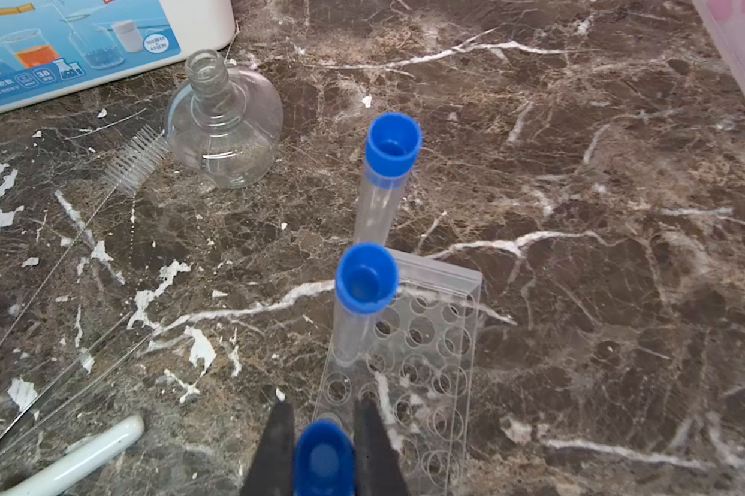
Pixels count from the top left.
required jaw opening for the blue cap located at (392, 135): 15 millimeters
